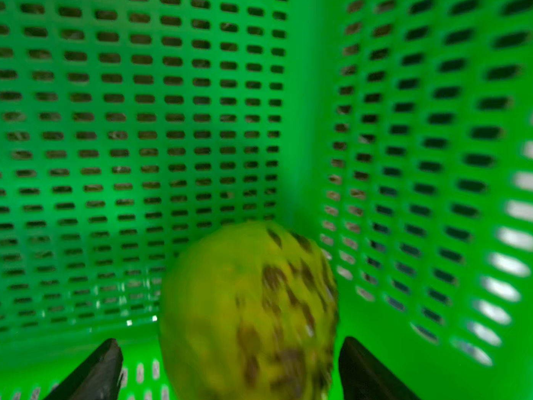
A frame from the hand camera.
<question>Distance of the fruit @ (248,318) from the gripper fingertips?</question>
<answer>25 millimetres</answer>
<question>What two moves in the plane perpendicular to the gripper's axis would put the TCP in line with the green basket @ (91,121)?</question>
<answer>56 millimetres to the left / 70 millimetres up</answer>
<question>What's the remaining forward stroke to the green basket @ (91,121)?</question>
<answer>45 millimetres</answer>
